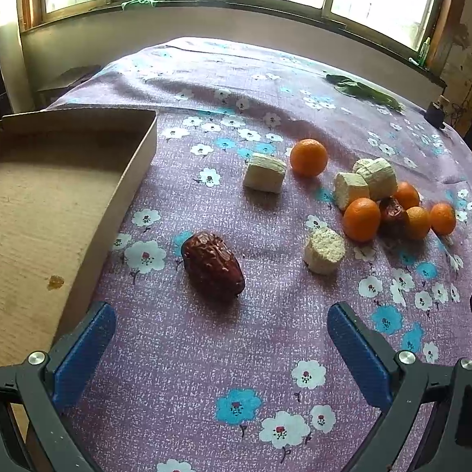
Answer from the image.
To pick up the wrinkled red date at (x=212, y=266), how wide is it across?
A) 17 millimeters B) 30 millimeters
-> B) 30 millimeters
For this image, determine the depth of the cardboard box.
A) 261 millimeters B) 153 millimeters C) 444 millimeters
-> B) 153 millimeters
